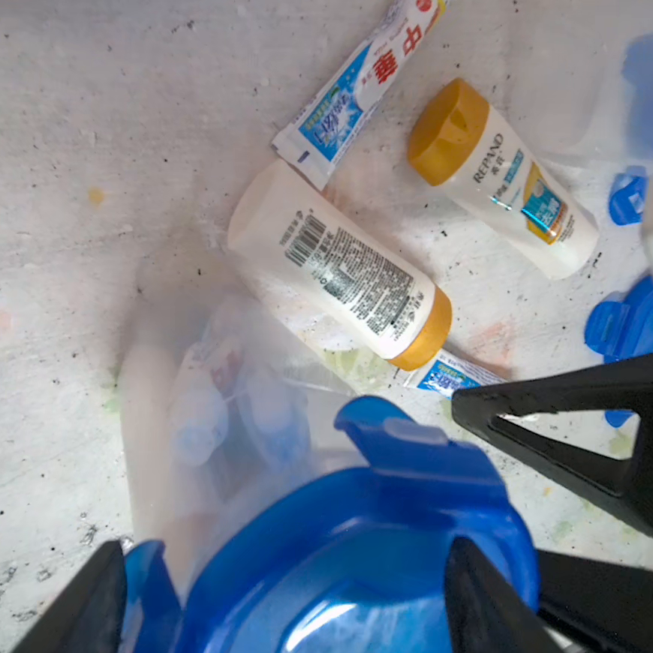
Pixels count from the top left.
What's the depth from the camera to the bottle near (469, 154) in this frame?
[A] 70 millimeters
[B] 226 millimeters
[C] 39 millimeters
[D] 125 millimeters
[B]
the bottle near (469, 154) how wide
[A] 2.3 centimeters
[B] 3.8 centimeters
[B]
